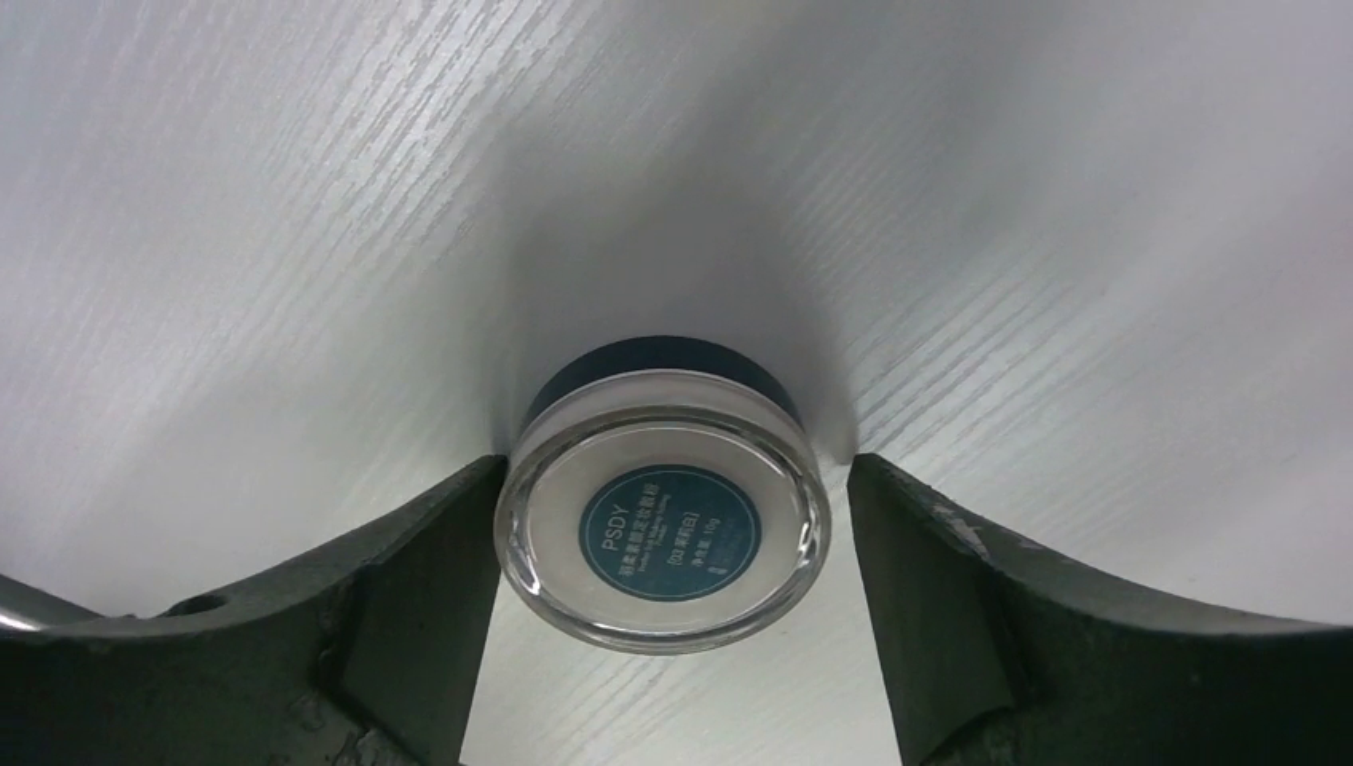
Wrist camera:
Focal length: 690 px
Is the compact more than 4 centimetres wide, edge to edge? Yes.
